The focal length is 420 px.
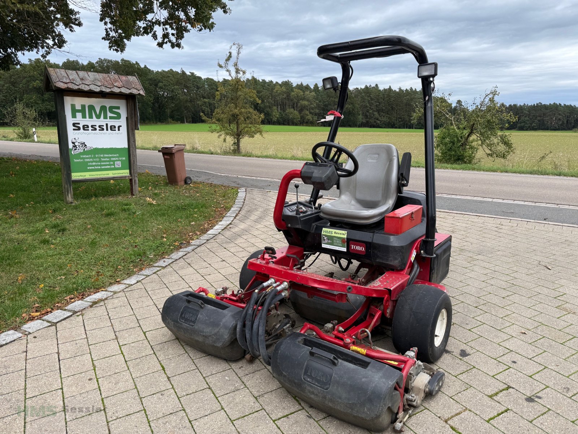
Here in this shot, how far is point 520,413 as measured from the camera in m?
2.50

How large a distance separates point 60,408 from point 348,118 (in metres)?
4.70

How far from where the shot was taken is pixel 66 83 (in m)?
7.40

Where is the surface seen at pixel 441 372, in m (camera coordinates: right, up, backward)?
(0.98, -1.00, -2.68)

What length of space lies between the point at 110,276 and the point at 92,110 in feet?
15.5

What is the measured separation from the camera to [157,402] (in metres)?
2.61

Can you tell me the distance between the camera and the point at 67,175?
7.72 metres

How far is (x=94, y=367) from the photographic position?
299cm

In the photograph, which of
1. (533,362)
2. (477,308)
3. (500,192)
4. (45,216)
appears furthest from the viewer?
(500,192)

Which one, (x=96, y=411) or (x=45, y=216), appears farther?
(x=45, y=216)

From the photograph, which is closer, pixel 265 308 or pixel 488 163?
pixel 265 308

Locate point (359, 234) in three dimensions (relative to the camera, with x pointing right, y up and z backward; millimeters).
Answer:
(543, -135, -3219)

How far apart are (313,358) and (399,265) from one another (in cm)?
108

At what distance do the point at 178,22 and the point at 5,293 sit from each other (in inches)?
386

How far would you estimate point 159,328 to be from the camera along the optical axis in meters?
3.55

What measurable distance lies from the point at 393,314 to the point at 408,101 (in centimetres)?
2327

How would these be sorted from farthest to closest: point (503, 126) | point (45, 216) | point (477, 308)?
point (503, 126)
point (45, 216)
point (477, 308)

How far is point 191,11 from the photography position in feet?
37.3

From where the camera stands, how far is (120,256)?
203 inches

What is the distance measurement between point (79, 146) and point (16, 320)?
16.8ft

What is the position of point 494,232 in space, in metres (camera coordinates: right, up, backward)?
(3.28, -0.24, -6.64)

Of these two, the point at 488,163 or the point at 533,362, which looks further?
the point at 488,163

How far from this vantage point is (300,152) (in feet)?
74.1
